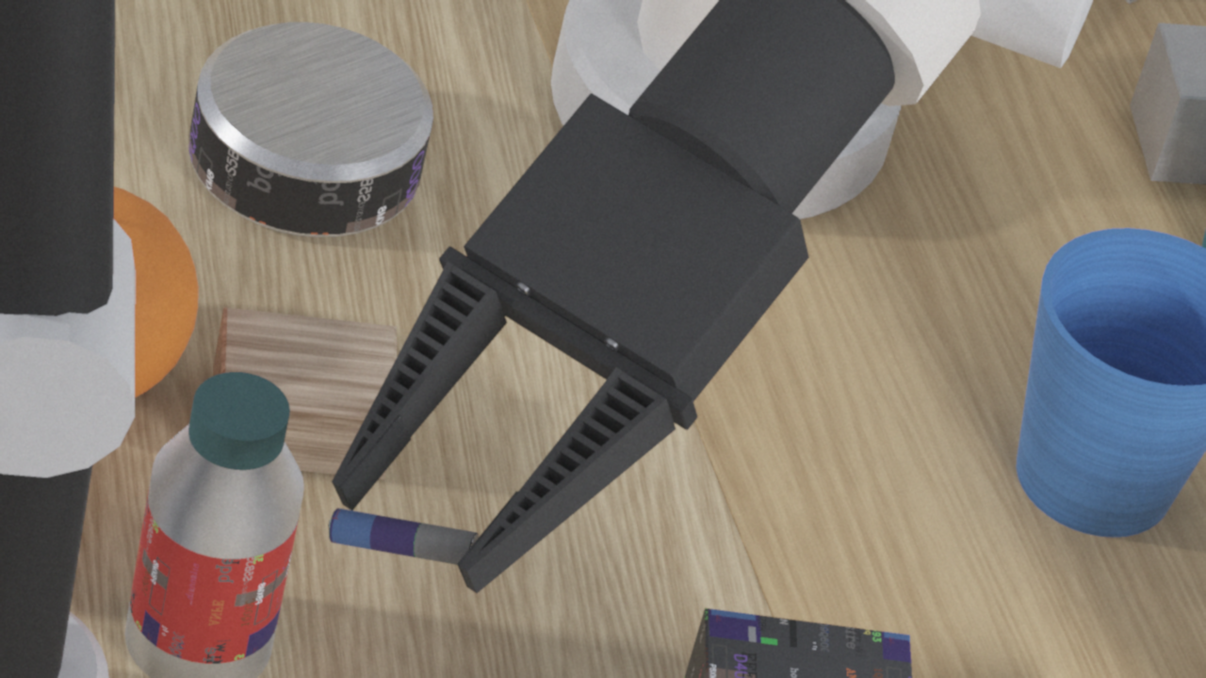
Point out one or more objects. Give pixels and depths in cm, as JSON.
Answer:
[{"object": "can", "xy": [310, 129], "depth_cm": 163.5}, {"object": "bottle", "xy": [217, 536], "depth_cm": 143.0}]

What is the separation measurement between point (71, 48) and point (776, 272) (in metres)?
0.254

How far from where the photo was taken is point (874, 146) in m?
1.697

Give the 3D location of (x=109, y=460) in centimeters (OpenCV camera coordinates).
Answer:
(-16.5, 4.1, 154.8)

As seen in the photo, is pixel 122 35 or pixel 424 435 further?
pixel 122 35

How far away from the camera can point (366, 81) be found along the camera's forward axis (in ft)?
5.443

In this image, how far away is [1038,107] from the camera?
69.83 inches

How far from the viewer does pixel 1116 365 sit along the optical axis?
5.350 feet

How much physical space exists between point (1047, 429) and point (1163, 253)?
2.98 inches

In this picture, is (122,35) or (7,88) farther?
(122,35)

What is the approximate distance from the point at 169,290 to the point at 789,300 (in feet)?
0.827

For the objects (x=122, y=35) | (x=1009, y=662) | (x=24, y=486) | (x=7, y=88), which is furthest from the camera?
(x=122, y=35)

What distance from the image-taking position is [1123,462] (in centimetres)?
157.5

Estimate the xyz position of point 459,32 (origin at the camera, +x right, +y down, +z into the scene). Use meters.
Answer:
(-0.054, -0.116, 1.744)

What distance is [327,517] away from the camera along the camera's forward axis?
5.078 feet

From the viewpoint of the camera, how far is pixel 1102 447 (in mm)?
1572

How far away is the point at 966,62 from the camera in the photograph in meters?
1.785

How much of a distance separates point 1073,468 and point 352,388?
25.0 centimetres
